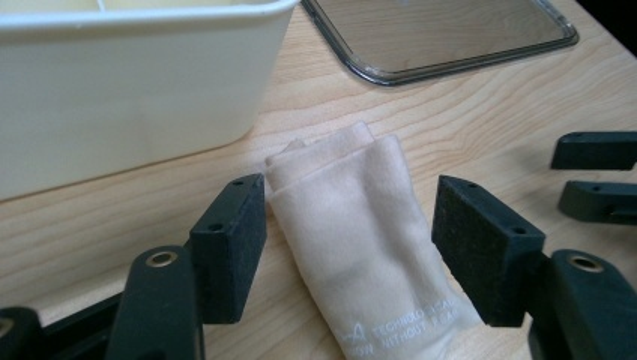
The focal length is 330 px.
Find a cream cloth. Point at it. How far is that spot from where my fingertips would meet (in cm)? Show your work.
Where the fingertips would meet: pixel (346, 202), depth ≈ 11.4 cm
Cream cloth: pixel (350, 216), depth ≈ 13.2 cm
Forward = object depth - fingertip depth = 13.2 - 11.4 = 1.8 cm
Right of the fingertips ≈ 0.3 cm
Down from the fingertips ≈ 0.7 cm
Total distance = √(forward² + right² + down²) = √(1.8² + 0.3² + 0.7²) = 2.0 cm
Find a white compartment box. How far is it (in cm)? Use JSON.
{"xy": [135, 77], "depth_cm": 9.1}
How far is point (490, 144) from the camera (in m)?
0.217
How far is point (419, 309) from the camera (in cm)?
12.5
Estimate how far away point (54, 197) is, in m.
0.123
